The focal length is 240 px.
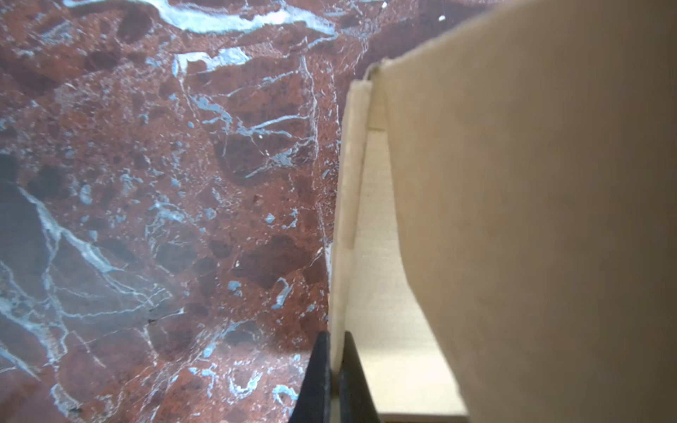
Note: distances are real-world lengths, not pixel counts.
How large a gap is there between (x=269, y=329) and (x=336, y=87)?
124 mm

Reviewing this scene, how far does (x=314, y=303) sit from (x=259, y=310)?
0.096ft

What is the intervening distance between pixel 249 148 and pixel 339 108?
1.96 inches

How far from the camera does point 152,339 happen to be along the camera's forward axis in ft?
0.406

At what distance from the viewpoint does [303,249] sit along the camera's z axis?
126mm

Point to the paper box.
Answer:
(352, 175)

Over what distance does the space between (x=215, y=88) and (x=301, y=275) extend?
9.9 cm

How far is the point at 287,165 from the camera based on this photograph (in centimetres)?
12.3

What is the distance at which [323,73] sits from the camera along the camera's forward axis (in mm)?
121

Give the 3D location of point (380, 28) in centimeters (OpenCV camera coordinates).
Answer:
(2.2, -8.7, 12.2)

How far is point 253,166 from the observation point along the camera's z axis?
0.122m

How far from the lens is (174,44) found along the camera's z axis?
0.116 metres

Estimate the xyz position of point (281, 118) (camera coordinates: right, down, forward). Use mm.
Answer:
(-29, -44, 121)

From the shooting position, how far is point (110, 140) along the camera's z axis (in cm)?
11.7

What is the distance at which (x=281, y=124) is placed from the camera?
0.122m
